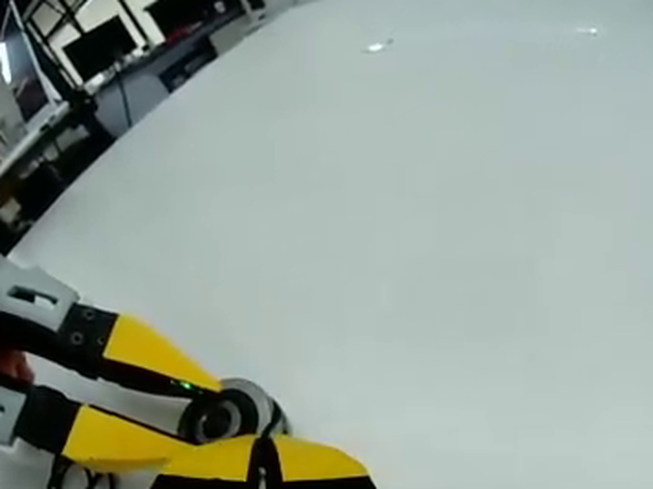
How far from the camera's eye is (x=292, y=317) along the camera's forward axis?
17.9 centimetres

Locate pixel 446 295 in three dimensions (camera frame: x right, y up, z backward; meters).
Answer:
(0.051, -0.021, -0.158)

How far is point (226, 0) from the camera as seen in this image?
205.5 centimetres

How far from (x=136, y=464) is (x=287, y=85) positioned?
0.425 metres

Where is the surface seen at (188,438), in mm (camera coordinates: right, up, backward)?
(-48, -72, -123)

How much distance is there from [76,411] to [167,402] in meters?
0.064

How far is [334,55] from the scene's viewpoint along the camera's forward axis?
0.462 m

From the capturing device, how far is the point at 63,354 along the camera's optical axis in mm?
125

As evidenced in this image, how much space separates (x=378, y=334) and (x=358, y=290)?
2.7 cm

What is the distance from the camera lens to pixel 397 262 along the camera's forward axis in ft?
0.593

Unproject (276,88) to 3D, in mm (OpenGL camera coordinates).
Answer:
(-56, 188, -439)

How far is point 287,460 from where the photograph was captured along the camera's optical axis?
3.33 inches

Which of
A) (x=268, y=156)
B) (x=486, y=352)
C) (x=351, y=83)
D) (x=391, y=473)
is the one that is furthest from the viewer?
(x=351, y=83)

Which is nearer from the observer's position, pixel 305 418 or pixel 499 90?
pixel 305 418

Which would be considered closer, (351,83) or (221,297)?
(221,297)

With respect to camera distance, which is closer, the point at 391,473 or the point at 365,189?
the point at 391,473

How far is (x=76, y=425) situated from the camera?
0.100m

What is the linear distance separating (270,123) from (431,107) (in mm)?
161

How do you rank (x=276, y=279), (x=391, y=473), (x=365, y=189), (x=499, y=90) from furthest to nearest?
(x=499, y=90) → (x=365, y=189) → (x=276, y=279) → (x=391, y=473)

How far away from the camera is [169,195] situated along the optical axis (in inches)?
13.07

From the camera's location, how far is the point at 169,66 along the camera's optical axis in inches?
73.30

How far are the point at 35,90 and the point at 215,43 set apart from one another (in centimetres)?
172.4

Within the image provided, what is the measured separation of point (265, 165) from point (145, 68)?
1.918 metres
